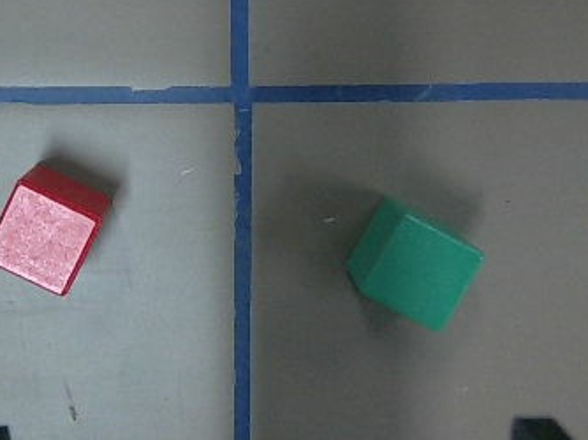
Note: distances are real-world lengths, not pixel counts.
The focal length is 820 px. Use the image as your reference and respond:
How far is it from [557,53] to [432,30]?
72mm

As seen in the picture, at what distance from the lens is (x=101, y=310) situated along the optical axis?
483 mm

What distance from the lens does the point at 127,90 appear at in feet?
1.484

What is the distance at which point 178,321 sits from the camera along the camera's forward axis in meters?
0.490

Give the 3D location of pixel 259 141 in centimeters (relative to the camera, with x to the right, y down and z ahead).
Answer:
(-2.0, -4.5, 46.9)

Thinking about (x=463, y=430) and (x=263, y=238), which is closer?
(x=263, y=238)

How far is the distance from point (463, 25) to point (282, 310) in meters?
0.195

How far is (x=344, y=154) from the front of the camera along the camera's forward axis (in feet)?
1.562

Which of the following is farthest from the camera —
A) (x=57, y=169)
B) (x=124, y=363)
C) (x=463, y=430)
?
(x=463, y=430)

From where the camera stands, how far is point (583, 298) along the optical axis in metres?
0.514

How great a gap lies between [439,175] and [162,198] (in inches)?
6.31

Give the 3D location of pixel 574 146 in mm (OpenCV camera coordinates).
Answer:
(160, -43, 491)

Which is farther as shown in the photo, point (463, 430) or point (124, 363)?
point (463, 430)

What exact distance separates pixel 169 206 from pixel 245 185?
0.150ft

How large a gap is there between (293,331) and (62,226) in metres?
0.158

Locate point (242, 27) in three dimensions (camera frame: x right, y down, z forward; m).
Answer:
(-0.029, -0.108, 0.452)

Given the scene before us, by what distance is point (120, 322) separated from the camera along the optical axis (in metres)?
0.486

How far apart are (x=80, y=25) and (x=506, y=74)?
0.242 meters

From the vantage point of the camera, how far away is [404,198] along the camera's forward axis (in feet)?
1.596

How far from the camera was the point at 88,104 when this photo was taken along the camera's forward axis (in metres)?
0.452

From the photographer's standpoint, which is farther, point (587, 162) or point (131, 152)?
point (587, 162)

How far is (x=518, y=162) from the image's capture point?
1.605 feet

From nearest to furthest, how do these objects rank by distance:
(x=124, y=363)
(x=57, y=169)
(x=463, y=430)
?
(x=57, y=169)
(x=124, y=363)
(x=463, y=430)
